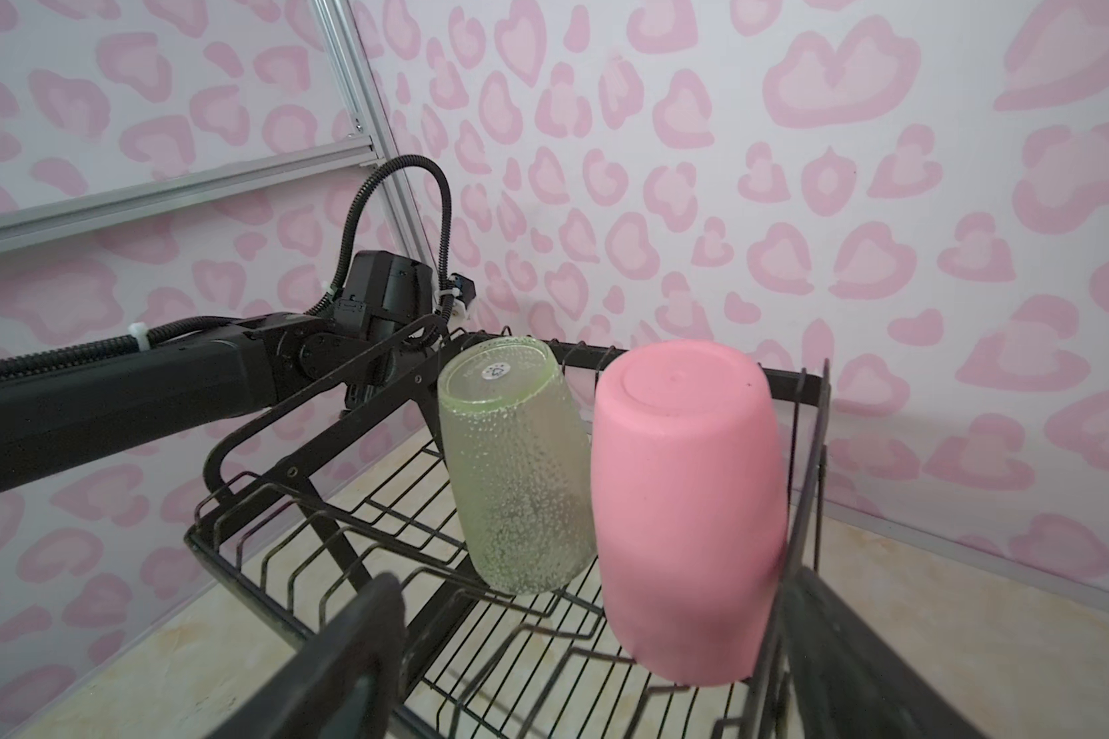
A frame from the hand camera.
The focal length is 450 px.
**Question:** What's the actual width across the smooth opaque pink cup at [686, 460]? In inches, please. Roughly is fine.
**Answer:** about 3 inches

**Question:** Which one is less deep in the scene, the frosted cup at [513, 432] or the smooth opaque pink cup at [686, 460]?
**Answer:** the smooth opaque pink cup

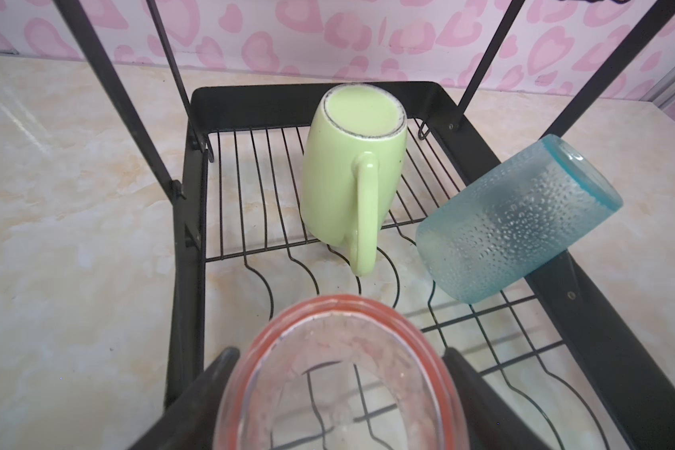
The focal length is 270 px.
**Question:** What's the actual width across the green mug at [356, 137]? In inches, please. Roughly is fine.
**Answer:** about 3 inches

